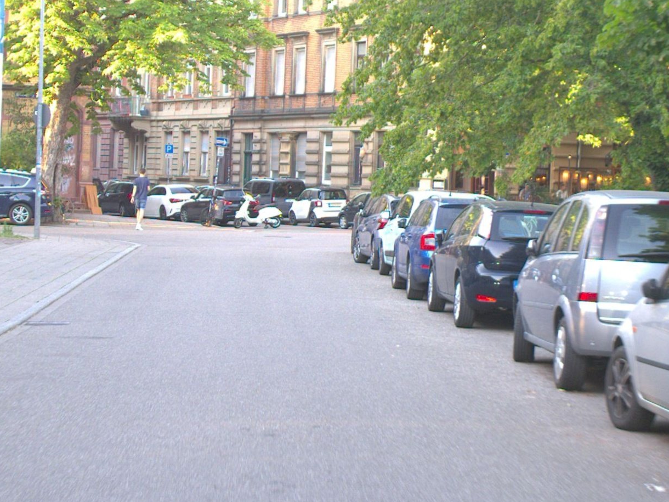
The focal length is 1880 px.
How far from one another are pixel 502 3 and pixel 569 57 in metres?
1.58

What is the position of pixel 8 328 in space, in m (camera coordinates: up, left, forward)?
(-0.81, 3.41, 19.54)

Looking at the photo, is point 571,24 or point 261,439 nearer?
point 261,439

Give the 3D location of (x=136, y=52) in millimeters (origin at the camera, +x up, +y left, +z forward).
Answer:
(5963, 6006, 56696)

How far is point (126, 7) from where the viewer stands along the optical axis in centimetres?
5744

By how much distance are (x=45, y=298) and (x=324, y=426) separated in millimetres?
12740

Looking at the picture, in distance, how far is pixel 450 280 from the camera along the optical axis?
2453 centimetres

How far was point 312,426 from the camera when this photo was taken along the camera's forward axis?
11.9 m

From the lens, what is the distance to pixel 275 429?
11.7 meters

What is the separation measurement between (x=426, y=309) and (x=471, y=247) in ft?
7.84

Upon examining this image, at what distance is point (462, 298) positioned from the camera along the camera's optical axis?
2429 centimetres

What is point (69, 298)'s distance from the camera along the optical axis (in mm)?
24432

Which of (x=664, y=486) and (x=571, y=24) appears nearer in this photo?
(x=664, y=486)

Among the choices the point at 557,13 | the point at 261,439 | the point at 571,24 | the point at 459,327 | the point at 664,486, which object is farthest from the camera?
the point at 557,13

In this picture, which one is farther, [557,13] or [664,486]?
[557,13]

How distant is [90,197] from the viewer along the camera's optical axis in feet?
197

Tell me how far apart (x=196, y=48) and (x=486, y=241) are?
42.6 metres

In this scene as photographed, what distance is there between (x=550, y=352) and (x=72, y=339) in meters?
4.68

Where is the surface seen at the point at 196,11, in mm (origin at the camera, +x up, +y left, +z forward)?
(7147, 4147, 56215)

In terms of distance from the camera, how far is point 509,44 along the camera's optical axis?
3245 centimetres

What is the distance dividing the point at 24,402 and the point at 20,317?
8.38 meters

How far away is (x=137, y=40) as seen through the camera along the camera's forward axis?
56.5m

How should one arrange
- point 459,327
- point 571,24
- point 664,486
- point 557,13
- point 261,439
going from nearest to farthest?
1. point 664,486
2. point 261,439
3. point 459,327
4. point 571,24
5. point 557,13
